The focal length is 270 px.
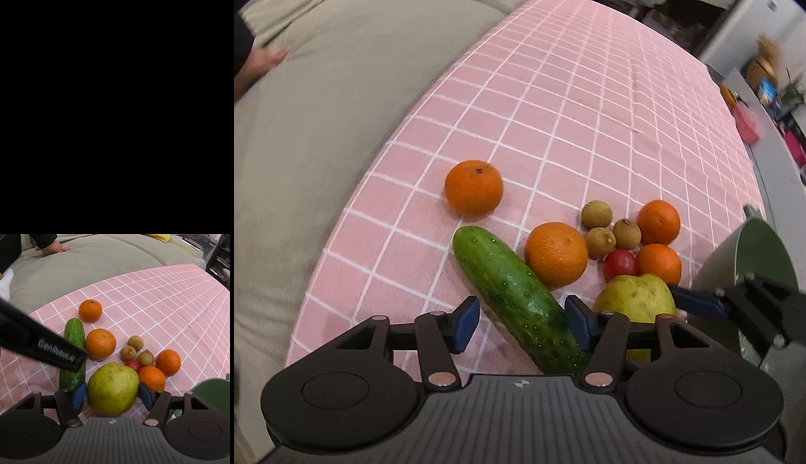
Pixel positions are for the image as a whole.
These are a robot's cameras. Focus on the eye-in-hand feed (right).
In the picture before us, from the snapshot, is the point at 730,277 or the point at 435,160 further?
the point at 435,160

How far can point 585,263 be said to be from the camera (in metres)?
0.180

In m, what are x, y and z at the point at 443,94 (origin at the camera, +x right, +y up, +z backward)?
(-0.085, 0.155, -0.251)

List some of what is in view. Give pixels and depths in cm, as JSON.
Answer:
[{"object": "cucumber", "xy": [520, 299], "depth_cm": 15.4}]

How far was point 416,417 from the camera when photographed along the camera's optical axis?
1.79 inches

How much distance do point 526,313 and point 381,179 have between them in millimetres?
160

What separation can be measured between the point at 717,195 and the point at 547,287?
31.3cm

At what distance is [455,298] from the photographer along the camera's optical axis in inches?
7.06

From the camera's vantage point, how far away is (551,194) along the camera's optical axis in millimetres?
231

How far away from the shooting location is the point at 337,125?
21.4cm

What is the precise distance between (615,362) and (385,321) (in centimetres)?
7.9

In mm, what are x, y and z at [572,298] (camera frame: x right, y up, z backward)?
(27, -33, -141)

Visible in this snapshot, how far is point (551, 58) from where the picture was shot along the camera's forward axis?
12.95 inches

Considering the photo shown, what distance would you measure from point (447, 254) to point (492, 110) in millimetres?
160

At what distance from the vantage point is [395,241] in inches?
7.23

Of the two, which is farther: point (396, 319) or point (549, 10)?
point (549, 10)

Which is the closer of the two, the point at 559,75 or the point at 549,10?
the point at 559,75

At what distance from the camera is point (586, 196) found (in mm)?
239
